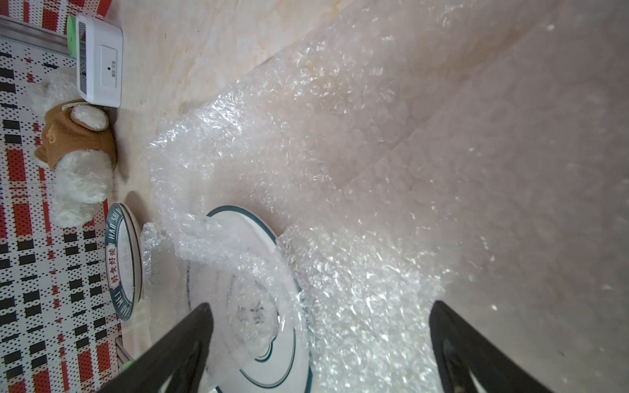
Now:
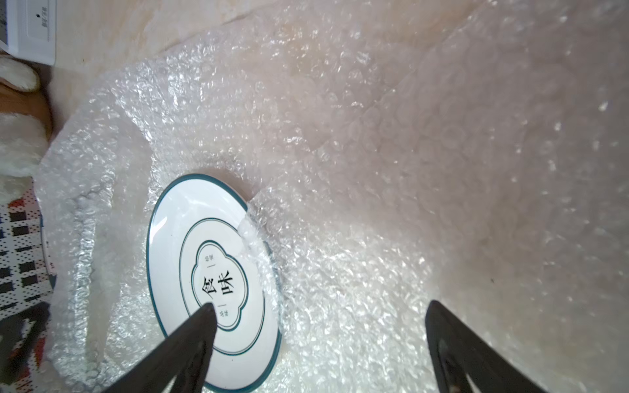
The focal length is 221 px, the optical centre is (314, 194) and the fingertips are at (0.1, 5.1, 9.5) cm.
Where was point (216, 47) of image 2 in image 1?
[245, 92]
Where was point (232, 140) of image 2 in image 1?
[264, 174]
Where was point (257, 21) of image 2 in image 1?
[279, 64]
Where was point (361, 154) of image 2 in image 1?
[392, 193]
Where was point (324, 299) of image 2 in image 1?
[358, 344]
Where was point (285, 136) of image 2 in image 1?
[310, 173]
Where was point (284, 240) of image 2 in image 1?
[312, 279]
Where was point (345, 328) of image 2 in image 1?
[381, 378]
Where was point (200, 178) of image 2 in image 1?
[234, 210]
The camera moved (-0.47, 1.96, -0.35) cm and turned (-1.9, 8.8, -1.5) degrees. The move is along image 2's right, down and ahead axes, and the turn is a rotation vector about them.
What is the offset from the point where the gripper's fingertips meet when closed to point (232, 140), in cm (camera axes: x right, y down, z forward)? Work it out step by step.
Match in image 1: (264, 174)
Lens distortion: small, but non-square pixels can throw off triangulation
Depth: about 18.3 cm
Right of the camera: about -6.8 cm
Down from the camera: about -4.2 cm
Offset = (right, down, depth) - fingertips = (-6.8, -4.2, 18.3) - (0.1, 5.1, 9.5) = (-6.9, -9.3, 8.8) cm
Would closing now pinch that exact spot? no
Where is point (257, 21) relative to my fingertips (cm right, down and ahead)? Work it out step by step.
Match in image 1: (279, 64)
Lens distortion: small, but non-square pixels can throw off triangulation
Depth: about 16.3 cm
Right of the camera: about -4.2 cm
Down from the camera: about -11.9 cm
Offset = (right, down, depth) - fingertips = (-4.2, -11.9, 16.3) - (0.1, 5.1, 9.5) = (-4.3, -17.0, 6.8) cm
Would closing now pinch that exact spot? no
